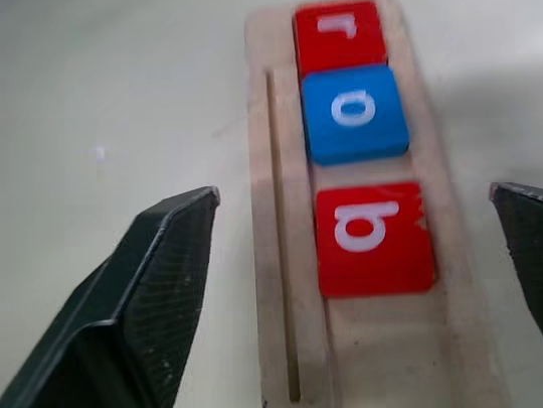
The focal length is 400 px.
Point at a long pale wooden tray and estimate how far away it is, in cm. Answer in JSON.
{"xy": [400, 352], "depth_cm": 10.2}
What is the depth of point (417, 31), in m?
0.146
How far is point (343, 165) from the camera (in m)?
0.127
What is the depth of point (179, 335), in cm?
7.2
